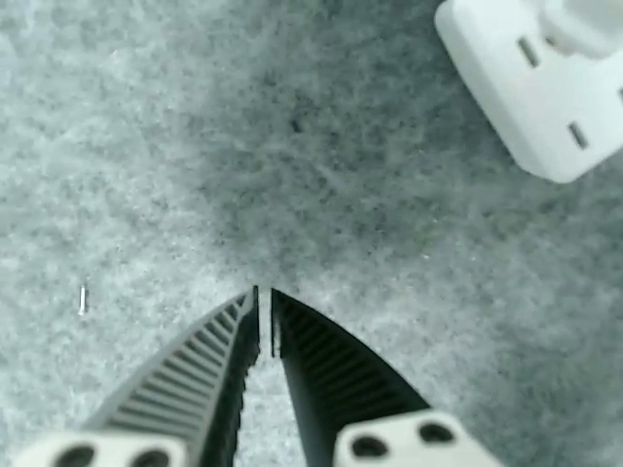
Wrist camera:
I'm trying to tell which is farther from the camera, the surface at (293, 53) or the surface at (380, 322). Tell me briefly.
The surface at (380, 322) lies farther out.
Could you tell me how far apart the white outlet block near (539, 92) and the surface at (476, 224) really are? Tell me briefly.
Looks like 4.1 centimetres.
the depth at the white outlet block near (539, 92)? Tell me briefly.
About 9.4 centimetres from the camera.
whether the surface at (509, 321) is farther from the viewer than the surface at (218, 352)
Yes
Measure how far the surface at (293, 53) and the surface at (401, 45) are from each other. Tell me briefly.
Roughly 2.8 centimetres.
Give me the depth of the surface at (406, 235). Tell me briefly.
That's 12.7 centimetres.
depth from camera for the surface at (476, 224)
Tell me briefly.
Somewhere near 12.5 centimetres.
